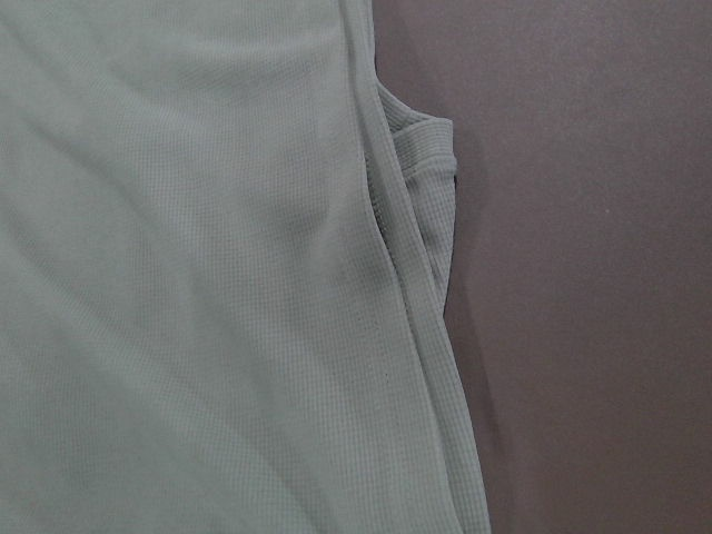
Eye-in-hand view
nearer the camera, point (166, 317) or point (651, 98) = Point (651, 98)
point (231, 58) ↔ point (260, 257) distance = 11.7 centimetres
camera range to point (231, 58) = 28.1 centimetres
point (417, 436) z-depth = 20.2 centimetres
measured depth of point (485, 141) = 23.0 centimetres
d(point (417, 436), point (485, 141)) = 13.0 centimetres
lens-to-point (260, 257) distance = 24.6 centimetres
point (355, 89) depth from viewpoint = 24.8 centimetres
